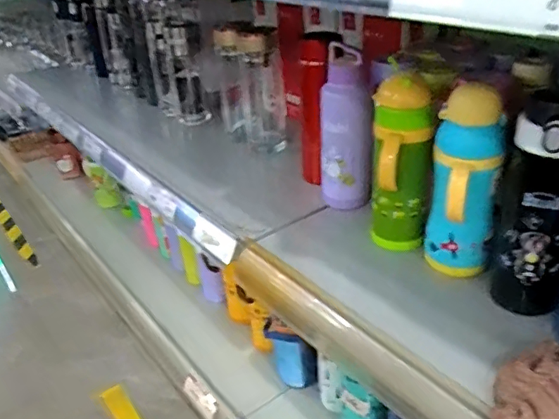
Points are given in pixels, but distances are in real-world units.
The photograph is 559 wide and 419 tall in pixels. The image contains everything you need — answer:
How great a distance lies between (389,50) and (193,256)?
22.08 inches

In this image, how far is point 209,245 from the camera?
71.6cm

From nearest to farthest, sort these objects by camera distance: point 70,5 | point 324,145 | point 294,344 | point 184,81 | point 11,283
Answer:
1. point 324,145
2. point 294,344
3. point 184,81
4. point 11,283
5. point 70,5

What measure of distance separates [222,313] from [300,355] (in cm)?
29.5

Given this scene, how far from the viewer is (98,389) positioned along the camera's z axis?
3.346 ft

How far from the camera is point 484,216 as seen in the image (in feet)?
1.76

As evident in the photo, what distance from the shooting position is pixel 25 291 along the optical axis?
1.34 meters

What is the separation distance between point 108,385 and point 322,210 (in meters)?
0.60

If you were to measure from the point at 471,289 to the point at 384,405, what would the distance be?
0.661 ft

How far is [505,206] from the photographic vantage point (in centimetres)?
49.7

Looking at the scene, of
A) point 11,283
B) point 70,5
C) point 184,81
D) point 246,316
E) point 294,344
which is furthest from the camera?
point 70,5

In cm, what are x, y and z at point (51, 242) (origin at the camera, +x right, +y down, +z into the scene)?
(-62.7, 9.2, 143.5)

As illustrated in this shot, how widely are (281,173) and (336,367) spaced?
0.35 meters

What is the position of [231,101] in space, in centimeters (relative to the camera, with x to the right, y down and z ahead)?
(-9.3, -20.9, 101.0)

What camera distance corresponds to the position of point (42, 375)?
1044 millimetres

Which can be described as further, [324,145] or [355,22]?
[355,22]

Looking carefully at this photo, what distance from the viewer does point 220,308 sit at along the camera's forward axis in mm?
1035

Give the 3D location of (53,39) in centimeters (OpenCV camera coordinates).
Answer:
(-75.7, -57.1, 175.5)

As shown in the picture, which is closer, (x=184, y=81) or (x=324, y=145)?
(x=324, y=145)

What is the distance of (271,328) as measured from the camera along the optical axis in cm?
79.0

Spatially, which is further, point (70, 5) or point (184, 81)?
point (70, 5)

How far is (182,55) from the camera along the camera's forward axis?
1028 mm

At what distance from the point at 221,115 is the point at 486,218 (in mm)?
628
